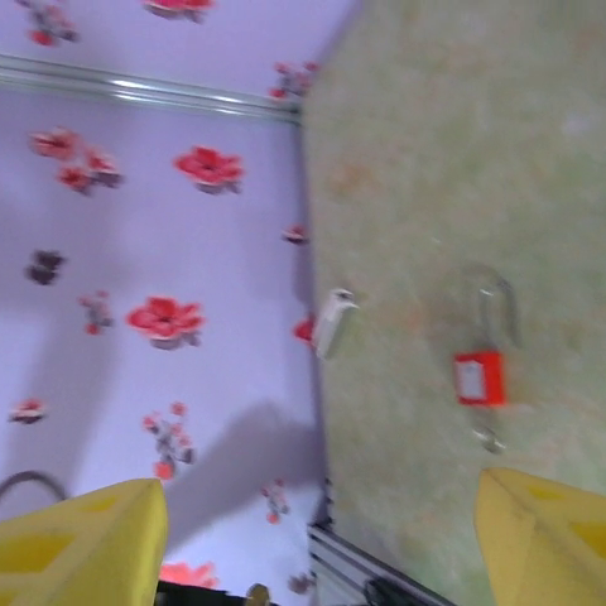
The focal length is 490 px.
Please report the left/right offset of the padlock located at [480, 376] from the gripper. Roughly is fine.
Right 6 inches.
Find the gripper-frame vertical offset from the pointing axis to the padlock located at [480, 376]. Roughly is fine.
Down 6 inches.
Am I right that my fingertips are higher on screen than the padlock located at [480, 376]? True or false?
False.
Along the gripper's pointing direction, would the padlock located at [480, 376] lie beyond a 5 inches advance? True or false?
True.
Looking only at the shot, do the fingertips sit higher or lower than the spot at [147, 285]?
Lower.
